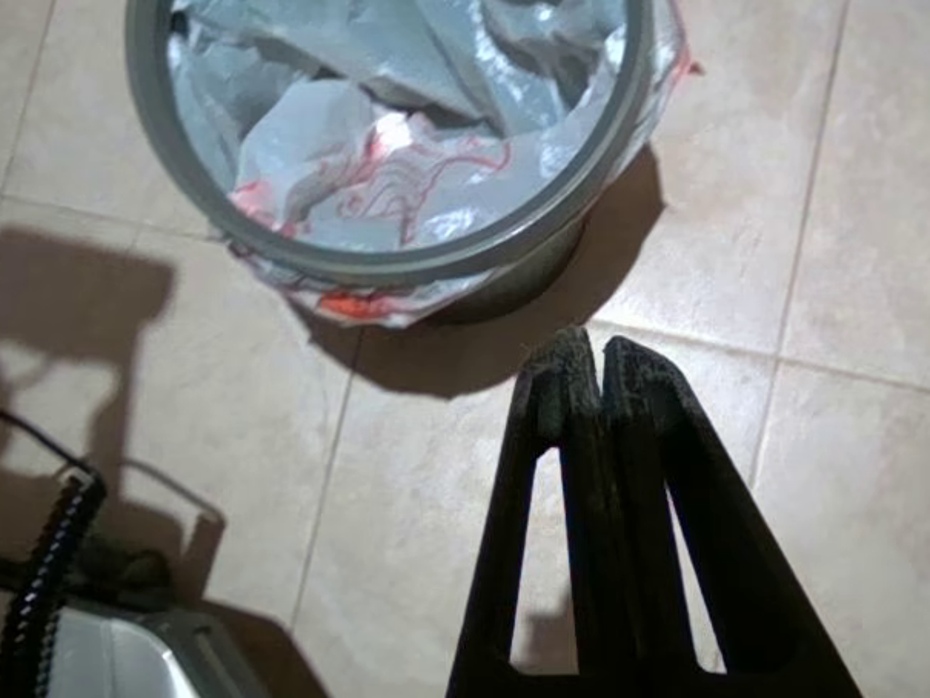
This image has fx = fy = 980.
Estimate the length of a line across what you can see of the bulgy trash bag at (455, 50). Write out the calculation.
True size ≈ 23.0 cm
Endpoints: (169, 50), (624, 50)
Size in pixels = 624 − 169 = 455 px
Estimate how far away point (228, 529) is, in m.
0.741
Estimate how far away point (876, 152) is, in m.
0.723
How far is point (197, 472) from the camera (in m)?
0.746
